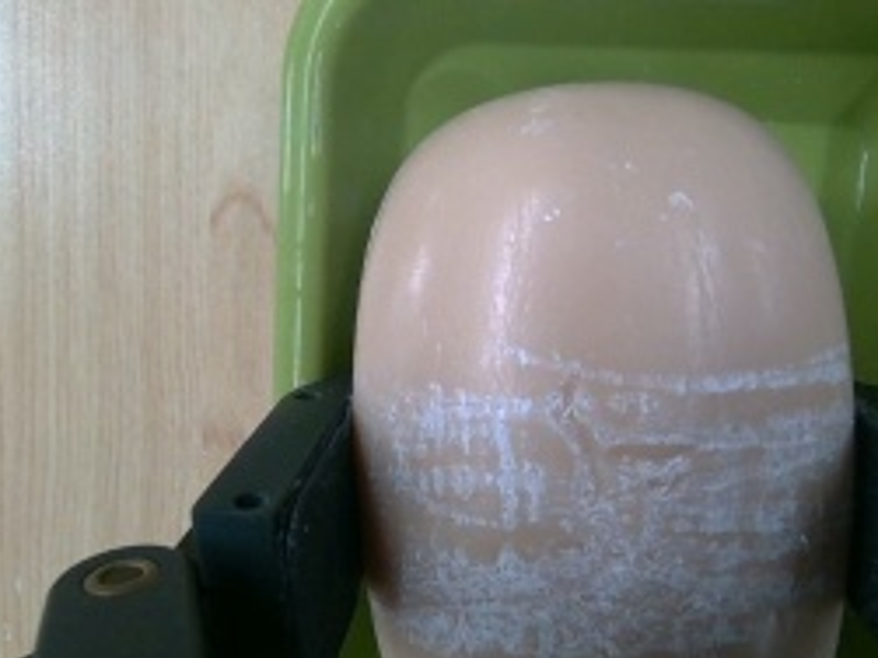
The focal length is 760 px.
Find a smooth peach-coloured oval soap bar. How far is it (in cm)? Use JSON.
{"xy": [603, 376], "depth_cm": 6.6}
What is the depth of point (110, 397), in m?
0.14
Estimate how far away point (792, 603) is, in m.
0.07
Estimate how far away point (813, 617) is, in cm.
7.6
